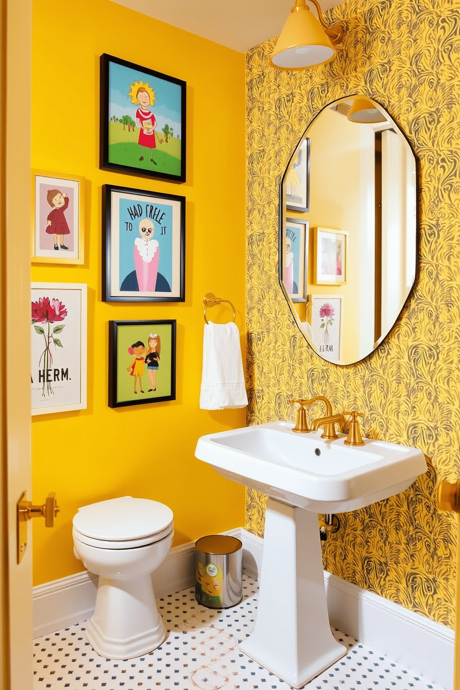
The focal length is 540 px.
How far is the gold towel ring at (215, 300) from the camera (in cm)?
261.1
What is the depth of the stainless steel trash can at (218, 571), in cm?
236.7
